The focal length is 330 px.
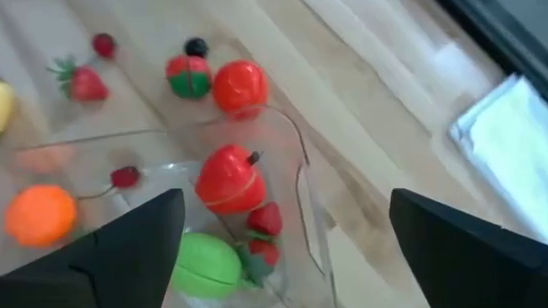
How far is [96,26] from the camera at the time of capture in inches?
13.36

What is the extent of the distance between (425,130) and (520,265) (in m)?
0.32

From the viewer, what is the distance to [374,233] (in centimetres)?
32.6

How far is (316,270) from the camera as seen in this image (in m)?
0.31

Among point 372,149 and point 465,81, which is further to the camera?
point 465,81

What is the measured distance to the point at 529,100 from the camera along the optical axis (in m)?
0.37

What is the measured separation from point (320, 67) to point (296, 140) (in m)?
0.09

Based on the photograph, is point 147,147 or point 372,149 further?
point 372,149

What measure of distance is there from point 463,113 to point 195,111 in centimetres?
29.3

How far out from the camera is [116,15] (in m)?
0.34

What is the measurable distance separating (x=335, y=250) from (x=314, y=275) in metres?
0.03

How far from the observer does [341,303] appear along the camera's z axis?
0.31 m

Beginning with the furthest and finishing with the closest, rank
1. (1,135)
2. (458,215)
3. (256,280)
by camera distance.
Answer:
1. (1,135)
2. (256,280)
3. (458,215)

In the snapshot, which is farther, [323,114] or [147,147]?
[323,114]

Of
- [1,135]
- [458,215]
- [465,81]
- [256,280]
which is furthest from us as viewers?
[465,81]

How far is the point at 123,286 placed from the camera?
65 millimetres

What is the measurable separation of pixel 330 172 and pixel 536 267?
0.27 meters

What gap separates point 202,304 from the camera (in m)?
0.29

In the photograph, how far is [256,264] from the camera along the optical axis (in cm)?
27.6

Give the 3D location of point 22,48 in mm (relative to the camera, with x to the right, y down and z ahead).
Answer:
(-258, -108, 324)

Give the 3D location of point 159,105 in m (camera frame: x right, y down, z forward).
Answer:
(-0.116, -0.050, 0.329)

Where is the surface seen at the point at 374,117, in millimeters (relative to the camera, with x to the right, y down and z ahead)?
(108, -40, 354)

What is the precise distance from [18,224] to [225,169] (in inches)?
6.64
